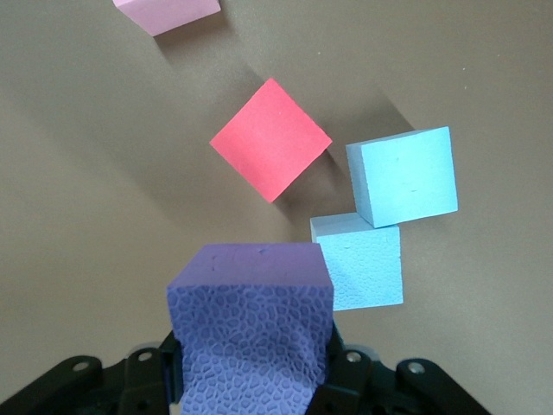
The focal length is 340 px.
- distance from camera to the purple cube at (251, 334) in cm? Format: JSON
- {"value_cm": 12.6}
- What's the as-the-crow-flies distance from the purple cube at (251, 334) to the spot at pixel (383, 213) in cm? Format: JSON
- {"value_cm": 14.6}
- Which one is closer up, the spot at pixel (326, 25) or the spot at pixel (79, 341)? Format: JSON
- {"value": "spot at pixel (326, 25)"}
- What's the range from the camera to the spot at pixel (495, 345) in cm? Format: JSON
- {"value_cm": 31.9}
